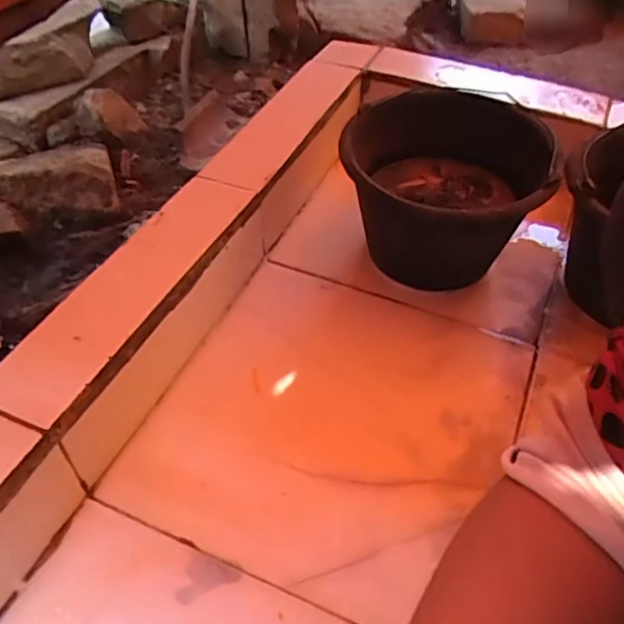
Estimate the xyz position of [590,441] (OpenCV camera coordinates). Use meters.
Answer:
(0.128, 0.060, 0.278)

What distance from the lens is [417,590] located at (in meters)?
0.545

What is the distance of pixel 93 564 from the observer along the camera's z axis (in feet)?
1.850

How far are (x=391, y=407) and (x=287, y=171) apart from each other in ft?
1.235

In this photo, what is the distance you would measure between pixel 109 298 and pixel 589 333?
56.1cm

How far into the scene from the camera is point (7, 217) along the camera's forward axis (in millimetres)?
928

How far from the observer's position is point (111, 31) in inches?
51.36

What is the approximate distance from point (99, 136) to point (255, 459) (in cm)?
75.0

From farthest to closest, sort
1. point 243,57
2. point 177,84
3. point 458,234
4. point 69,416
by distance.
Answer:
point 243,57 → point 177,84 → point 458,234 → point 69,416

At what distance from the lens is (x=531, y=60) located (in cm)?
147.3

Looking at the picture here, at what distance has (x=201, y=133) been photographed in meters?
1.163

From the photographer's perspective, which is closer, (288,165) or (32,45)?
(288,165)

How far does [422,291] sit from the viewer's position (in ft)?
2.627

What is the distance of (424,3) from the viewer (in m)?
1.618

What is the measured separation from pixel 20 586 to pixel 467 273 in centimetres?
60.0

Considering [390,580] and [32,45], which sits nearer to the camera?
[390,580]

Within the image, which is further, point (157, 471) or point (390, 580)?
point (157, 471)

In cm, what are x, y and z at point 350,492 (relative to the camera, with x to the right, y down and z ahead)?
(3.9, 18.4, 61.2)

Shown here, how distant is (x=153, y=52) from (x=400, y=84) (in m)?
0.578

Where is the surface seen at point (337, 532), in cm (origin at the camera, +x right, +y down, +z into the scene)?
(2.5, 21.5, 58.5)

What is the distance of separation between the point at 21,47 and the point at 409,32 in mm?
971

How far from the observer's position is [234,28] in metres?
1.426

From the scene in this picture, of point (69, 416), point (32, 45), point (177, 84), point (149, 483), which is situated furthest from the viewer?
point (177, 84)
